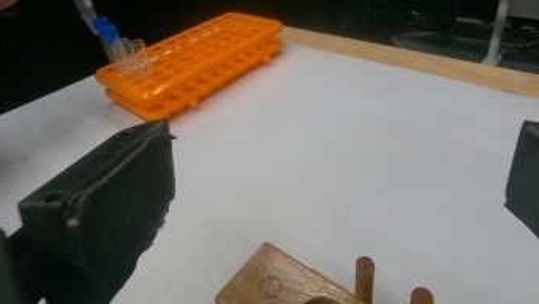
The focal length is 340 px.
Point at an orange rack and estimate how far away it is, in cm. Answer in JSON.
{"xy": [195, 62], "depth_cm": 43.6}
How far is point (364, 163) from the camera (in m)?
0.328
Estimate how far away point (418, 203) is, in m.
0.284
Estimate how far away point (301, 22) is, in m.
1.742
